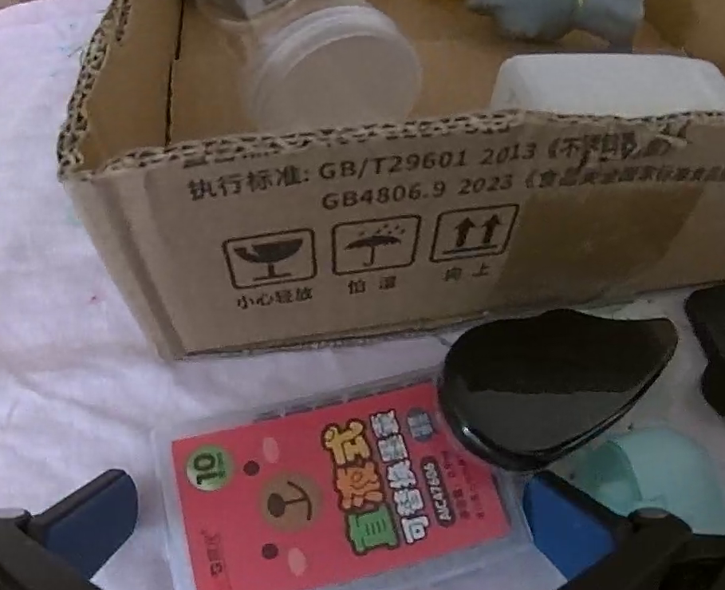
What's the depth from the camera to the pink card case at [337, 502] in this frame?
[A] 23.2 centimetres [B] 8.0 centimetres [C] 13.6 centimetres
C

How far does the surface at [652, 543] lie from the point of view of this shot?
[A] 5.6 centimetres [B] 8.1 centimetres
B

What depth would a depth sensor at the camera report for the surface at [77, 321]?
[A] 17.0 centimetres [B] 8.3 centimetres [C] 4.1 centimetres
A

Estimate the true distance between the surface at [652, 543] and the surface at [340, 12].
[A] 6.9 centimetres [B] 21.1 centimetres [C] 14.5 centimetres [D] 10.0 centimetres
C

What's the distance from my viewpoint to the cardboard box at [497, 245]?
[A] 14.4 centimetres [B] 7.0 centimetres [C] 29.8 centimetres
A

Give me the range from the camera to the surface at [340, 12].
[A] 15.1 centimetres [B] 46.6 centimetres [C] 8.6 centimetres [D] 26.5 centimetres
A

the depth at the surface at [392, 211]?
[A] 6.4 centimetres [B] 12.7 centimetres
B

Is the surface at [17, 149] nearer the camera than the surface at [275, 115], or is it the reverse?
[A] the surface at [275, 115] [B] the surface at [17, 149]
A

